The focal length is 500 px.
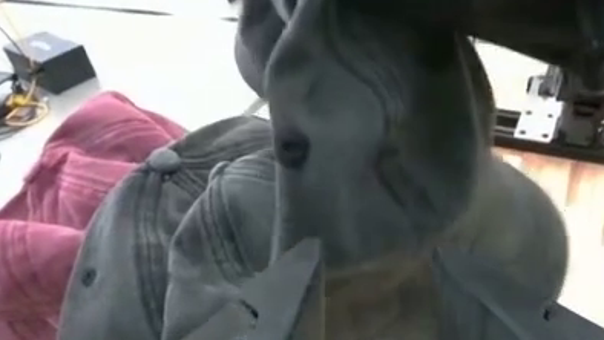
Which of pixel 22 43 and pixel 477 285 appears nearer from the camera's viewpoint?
pixel 477 285

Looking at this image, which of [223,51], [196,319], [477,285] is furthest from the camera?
[223,51]

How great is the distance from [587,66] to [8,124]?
3.260 m

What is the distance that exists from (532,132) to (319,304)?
0.672m

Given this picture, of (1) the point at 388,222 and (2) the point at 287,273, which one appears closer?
(2) the point at 287,273

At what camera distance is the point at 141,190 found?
268mm

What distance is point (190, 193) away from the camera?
276 millimetres

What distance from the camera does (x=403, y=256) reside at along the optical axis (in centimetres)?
14.1

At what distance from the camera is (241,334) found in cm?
6.5

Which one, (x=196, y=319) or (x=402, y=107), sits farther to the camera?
(x=196, y=319)

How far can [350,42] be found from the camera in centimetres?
13.4

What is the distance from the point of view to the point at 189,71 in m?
3.062

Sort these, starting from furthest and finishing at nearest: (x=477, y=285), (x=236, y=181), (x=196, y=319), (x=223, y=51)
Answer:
(x=223, y=51) → (x=236, y=181) → (x=196, y=319) → (x=477, y=285)

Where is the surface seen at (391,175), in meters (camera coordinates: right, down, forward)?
(0.025, 0.001, 0.138)

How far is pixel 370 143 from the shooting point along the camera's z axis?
0.132 metres

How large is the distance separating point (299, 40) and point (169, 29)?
149.08 inches

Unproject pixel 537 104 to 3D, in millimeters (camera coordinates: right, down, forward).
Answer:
(354, -98, 723)

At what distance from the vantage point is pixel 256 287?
0.263ft

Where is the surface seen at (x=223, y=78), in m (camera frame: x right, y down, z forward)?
(-0.453, -0.529, 2.923)

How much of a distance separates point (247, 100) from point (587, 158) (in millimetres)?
2179

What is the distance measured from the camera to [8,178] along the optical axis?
2.451m

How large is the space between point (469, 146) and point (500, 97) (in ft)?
2.359

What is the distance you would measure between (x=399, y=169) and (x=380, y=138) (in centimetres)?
1.1
